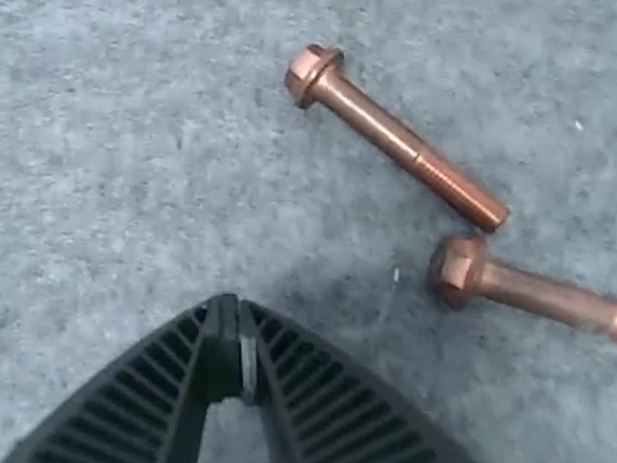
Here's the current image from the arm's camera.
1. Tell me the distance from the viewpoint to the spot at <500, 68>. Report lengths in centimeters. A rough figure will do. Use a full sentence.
The estimated depth of the spot at <500, 68> from the camera is 21 centimeters.
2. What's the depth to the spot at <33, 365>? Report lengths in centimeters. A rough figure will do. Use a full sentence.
The distance from the camera to the spot at <33, 365> is 17 centimeters.
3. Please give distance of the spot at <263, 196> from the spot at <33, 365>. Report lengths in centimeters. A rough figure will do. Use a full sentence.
The distance separating the spot at <263, 196> and the spot at <33, 365> is roughly 8 centimeters.
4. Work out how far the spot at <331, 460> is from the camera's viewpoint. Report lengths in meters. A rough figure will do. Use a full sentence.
The distance between the lens and the spot at <331, 460> is 0.09 meters.
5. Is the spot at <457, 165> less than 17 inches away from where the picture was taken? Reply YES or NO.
YES
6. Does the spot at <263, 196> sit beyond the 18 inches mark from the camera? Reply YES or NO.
NO
